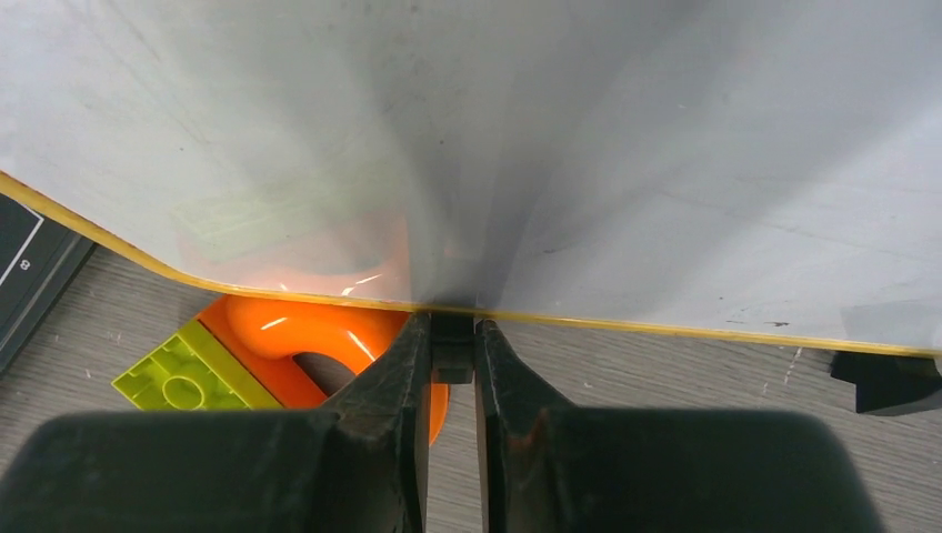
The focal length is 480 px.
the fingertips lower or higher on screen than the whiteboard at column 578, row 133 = lower
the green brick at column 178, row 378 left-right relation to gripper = left
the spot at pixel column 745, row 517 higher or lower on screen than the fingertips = lower
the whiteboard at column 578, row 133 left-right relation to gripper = right
